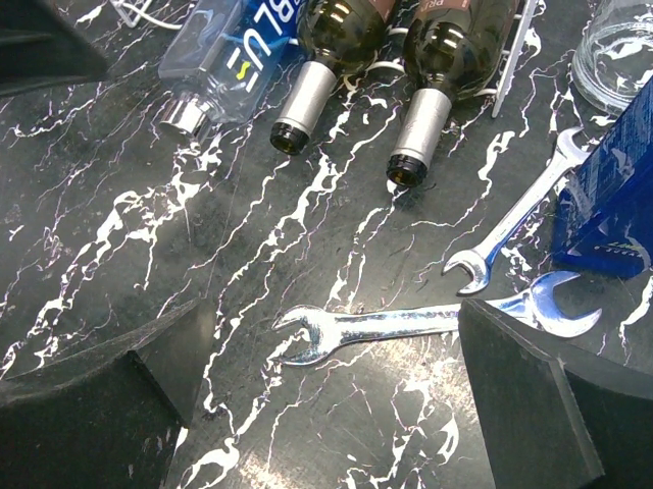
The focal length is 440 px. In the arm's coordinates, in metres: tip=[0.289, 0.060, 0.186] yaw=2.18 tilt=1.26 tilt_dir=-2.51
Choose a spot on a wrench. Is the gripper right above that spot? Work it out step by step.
Wrench: at (419, 324)
Where the gripper would land: (357, 369)
Offset right in the picture ≈ 0.044 m
Offset up in the picture ≈ 0.029 m
Picture right, in the arm's axes = (cos(yaw), sin(yaw)) = (cos(2.18), sin(2.18)) = (-0.572, 0.820)
Picture up, in the arm's axes = (-sin(yaw), cos(yaw)) = (-0.820, -0.572)
Move = offset right × picture right + offset up × picture up = 0.044 × (-0.572, 0.820) + 0.029 × (-0.820, -0.572) = (-0.049, 0.019) m
New position = tip + move = (0.289, 0.060) + (-0.049, 0.019) = (0.240, 0.079) m
Length of the move = √((-0.049)² + 0.019²) = 0.053 m
Lined up (within 0.02 m)? 0.053 ≥ 0.02, so no
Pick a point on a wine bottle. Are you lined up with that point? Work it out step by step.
Wine bottle: at (327, 61)
Where the gripper would land: (357, 369)
Offset right in the picture ≈ -0.015 m
Offset up in the picture ≈ 0.224 m
Picture right, in the arm's axes = (cos(yaw), sin(yaw)) = (cos(2.18), sin(2.18)) = (-0.572, 0.820)
Picture up, in the arm's axes = (-sin(yaw), cos(yaw)) = (-0.820, -0.572)
Move = offset right × picture right + offset up × picture up = -0.015 × (-0.572, 0.820) + 0.224 × (-0.820, -0.572) = (-0.175, -0.140) m
New position = tip + move = (0.289, 0.060) + (-0.175, -0.140) = (0.114, -0.080) m
Length of the move = √((-0.175)² + (-0.140)²) = 0.224 m
Lined up (within 0.02 m)? 0.224 ≥ 0.02, so no
